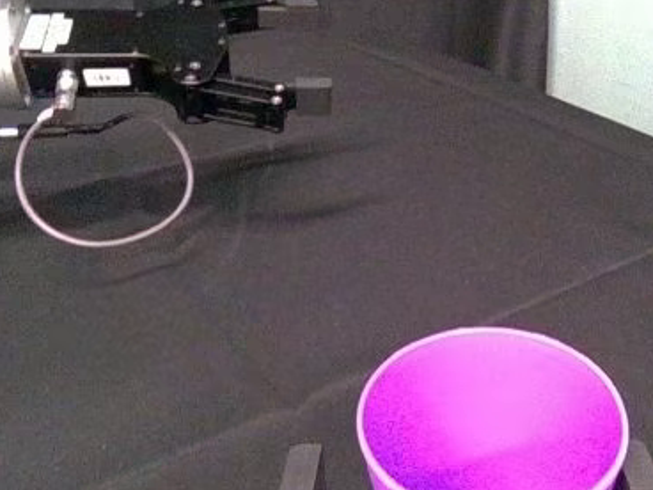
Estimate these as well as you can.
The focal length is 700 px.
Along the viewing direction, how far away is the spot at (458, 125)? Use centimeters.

55 cm.

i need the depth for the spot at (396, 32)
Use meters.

0.88 m.

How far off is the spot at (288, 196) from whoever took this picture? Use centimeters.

46 cm.

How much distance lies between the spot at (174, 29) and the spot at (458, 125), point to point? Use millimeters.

257 mm.

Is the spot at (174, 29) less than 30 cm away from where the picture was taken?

No.

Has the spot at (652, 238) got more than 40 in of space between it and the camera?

No.

